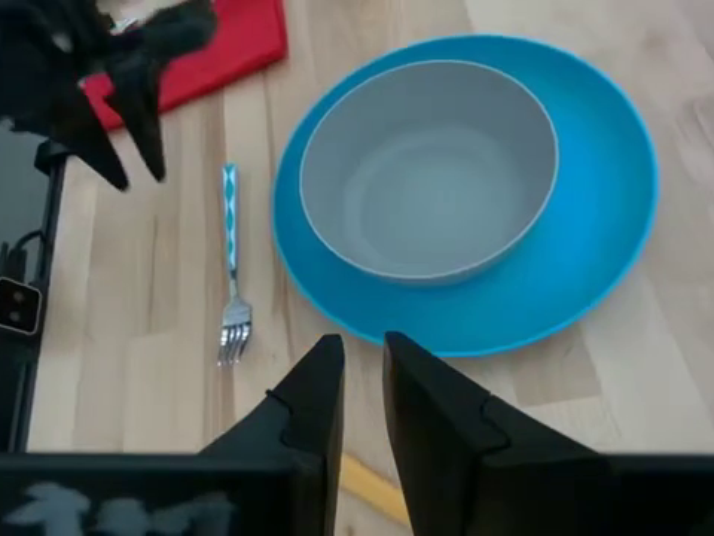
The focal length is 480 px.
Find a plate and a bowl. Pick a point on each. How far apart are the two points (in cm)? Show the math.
Plate: at (485, 314), depth: about 30.2 cm
Bowl: at (429, 164), depth: about 35.9 cm
Offset in the image plane: about 10.9 cm
Depth offset = 35.9 - 30.2 = 5.7 cm
Distance = sqrt(offset in the image plane^2 + depth offset^2) = sqrt(10.9^2 + 5.7^2) = 12.3 cm
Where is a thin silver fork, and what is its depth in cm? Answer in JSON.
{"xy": [238, 311], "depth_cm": 36.6}
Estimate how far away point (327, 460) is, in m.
0.064
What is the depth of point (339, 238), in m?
0.332
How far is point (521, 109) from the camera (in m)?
0.303
